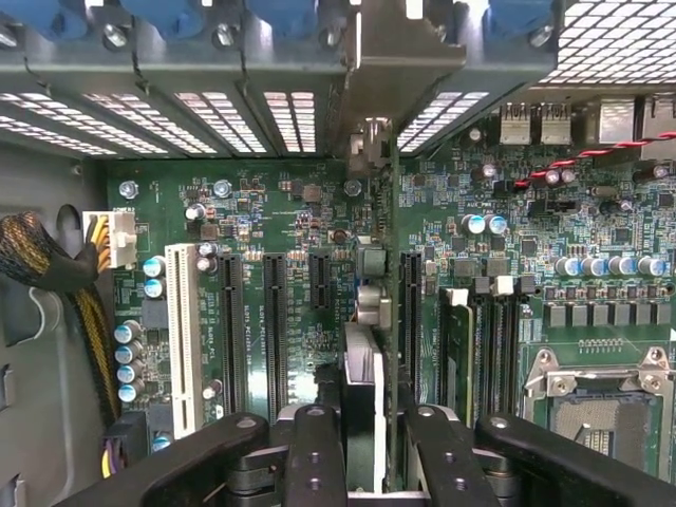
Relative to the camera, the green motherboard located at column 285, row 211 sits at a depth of 18.9 centimetres.
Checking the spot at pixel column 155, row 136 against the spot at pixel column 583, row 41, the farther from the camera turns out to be the spot at pixel column 155, row 136.
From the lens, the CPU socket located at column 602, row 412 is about 20.2 centimetres away.
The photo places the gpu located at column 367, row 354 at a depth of 12.9 centimetres.
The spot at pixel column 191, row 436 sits 9.6 centimetres from the camera.
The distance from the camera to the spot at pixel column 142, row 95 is 9.5 centimetres.
